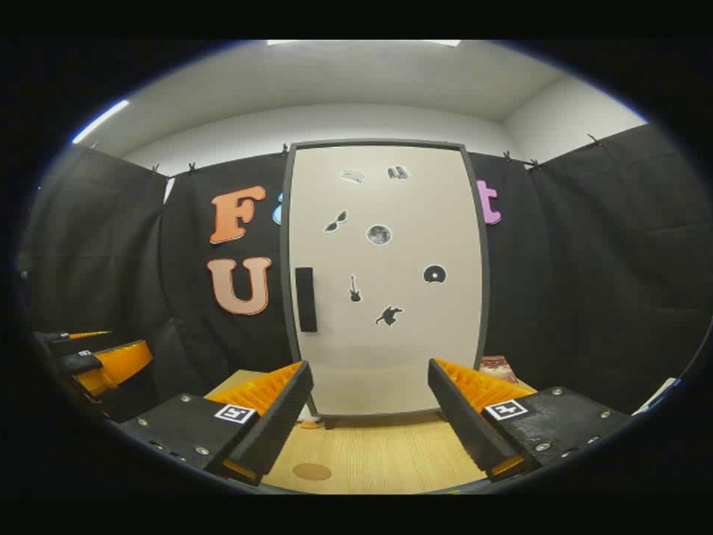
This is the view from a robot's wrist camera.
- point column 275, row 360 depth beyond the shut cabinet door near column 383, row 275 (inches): 24.1
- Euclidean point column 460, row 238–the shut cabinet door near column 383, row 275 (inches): 7.2
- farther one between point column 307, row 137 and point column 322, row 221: point column 307, row 137
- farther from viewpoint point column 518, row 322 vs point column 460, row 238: point column 518, row 322
